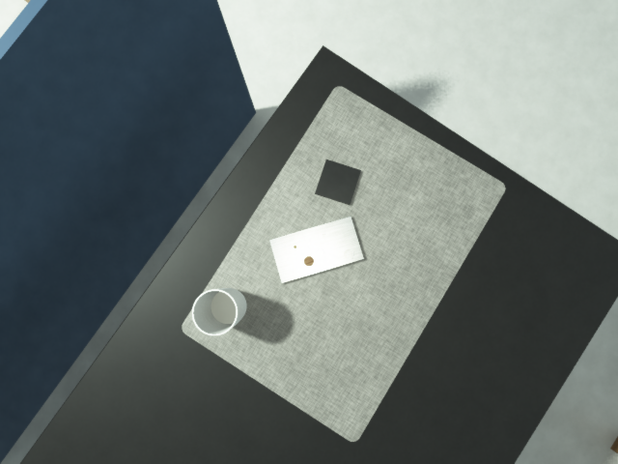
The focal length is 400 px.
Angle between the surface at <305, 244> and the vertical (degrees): 90
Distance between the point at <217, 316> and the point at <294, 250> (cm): 18
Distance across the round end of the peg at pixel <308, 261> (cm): 2
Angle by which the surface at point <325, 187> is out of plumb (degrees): 90
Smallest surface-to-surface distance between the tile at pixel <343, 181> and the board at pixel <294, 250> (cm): 2
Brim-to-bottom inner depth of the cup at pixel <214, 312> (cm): 10
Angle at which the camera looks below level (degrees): 85
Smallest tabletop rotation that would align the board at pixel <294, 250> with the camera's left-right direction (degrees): 16
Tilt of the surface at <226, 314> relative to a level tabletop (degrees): 0
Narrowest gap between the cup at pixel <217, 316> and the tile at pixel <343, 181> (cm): 23
